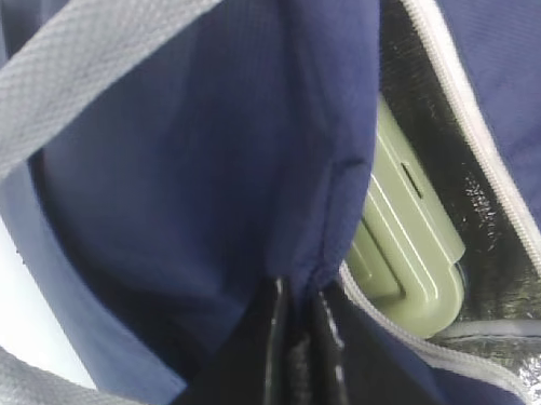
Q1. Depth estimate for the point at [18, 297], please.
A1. Close to 25.9 cm.

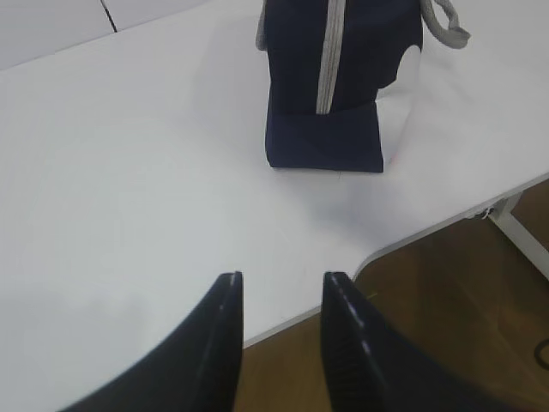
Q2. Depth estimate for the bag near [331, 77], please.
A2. Close to 39.8 cm.

